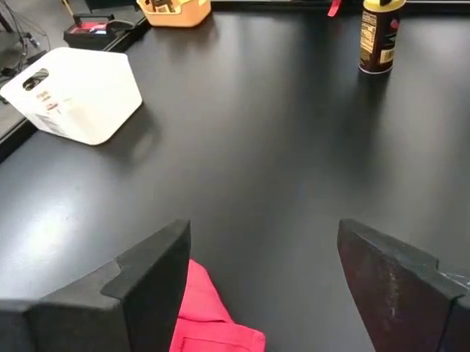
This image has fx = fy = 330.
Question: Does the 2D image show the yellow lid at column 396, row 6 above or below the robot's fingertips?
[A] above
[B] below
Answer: A

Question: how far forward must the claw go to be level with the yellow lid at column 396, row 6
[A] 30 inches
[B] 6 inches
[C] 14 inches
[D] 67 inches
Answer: C

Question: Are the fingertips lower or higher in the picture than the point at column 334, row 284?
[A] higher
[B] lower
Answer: A

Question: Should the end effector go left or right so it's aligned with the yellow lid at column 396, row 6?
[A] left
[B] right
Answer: B

